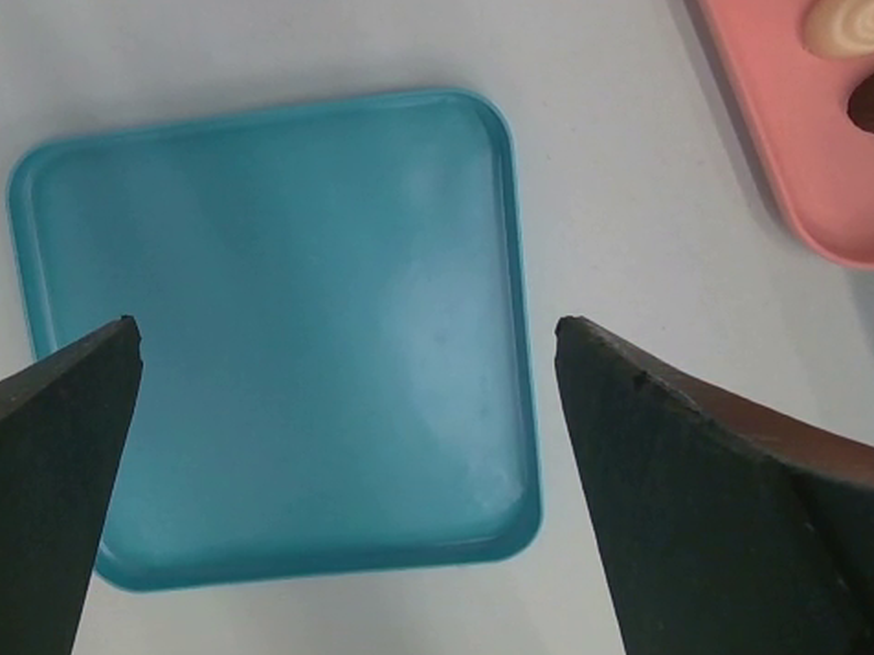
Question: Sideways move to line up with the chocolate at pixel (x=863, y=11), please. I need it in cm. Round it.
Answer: Right 17 centimeters.

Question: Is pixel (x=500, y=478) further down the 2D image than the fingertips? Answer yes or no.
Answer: Yes.

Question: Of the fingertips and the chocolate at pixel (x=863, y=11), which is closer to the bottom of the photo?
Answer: The fingertips.

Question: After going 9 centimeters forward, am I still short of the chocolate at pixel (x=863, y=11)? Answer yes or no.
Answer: Yes.

